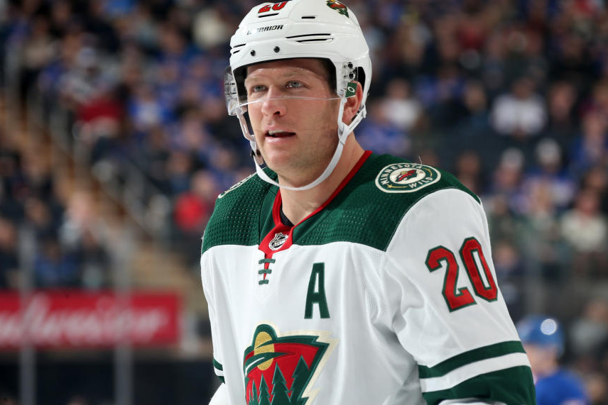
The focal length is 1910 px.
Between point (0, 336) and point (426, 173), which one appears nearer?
point (426, 173)

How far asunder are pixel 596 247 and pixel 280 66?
33.3ft

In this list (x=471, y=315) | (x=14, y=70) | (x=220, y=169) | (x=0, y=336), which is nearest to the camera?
(x=471, y=315)

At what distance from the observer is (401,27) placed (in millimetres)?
21795

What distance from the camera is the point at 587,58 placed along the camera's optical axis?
825 inches

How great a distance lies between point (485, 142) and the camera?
17.9m

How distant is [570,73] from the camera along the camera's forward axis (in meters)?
20.4

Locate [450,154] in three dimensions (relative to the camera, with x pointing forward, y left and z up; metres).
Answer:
(17.42, -1.34, 0.43)

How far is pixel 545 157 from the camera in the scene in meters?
17.4

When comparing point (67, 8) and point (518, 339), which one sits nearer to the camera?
point (518, 339)

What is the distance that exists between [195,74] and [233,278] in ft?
53.8

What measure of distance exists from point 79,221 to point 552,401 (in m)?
5.77

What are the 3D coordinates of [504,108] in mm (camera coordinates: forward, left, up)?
(18947, -1992, 938)

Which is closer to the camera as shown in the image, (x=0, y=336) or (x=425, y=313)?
(x=425, y=313)

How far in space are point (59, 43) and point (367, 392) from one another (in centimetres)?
1724

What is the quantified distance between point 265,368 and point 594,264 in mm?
10067

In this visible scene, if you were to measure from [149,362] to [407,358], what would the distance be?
32.8 feet

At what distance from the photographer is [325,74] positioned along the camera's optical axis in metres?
3.91

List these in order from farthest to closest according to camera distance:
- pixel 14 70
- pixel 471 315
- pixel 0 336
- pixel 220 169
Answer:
pixel 14 70
pixel 220 169
pixel 0 336
pixel 471 315

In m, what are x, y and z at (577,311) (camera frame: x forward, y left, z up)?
(13.44, -1.92, -0.77)

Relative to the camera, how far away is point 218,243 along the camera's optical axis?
4.24 metres

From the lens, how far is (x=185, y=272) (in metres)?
13.7

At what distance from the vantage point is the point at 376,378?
3585 mm
